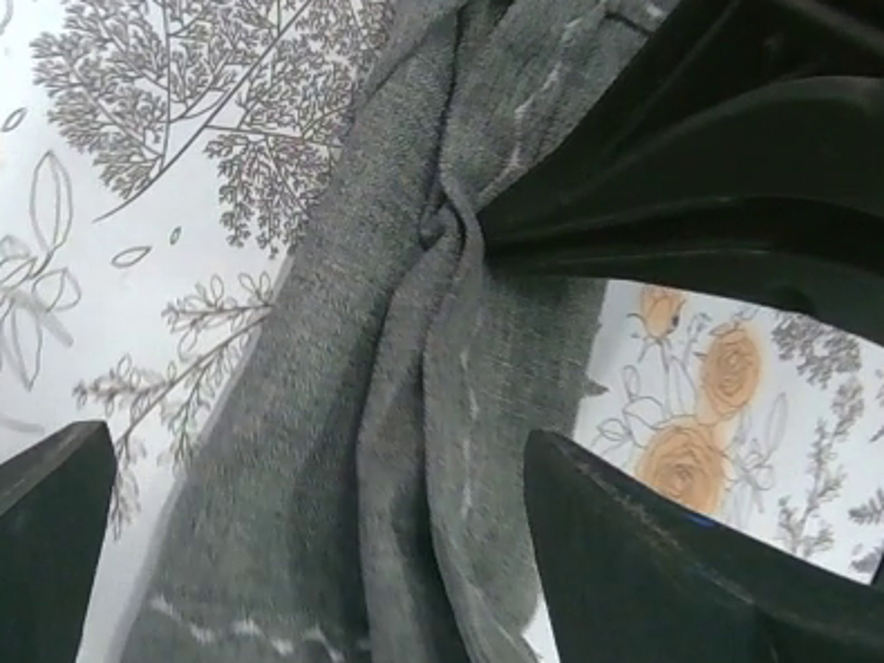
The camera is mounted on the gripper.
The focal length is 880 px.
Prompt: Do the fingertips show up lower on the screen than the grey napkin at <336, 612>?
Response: No

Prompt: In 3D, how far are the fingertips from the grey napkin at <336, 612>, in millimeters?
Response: About 75 mm

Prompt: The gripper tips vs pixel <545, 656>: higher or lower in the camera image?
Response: Higher

